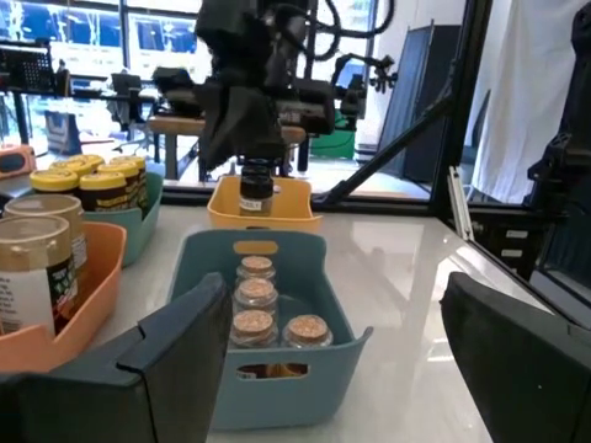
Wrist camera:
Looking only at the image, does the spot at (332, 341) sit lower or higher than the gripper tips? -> lower
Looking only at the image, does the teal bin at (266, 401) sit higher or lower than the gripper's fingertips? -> lower
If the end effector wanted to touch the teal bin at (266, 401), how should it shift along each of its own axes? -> 0.033 metres to the left, 0.151 metres down, 0.117 metres forward
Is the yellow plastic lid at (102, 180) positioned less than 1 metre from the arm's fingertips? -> yes
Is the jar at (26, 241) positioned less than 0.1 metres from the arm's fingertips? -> no
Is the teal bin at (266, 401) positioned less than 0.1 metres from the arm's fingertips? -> no
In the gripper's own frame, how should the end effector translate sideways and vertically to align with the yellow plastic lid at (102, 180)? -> 0.238 metres to the left, 0.052 metres down
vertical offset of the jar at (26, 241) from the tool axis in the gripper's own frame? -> 0.052 metres down
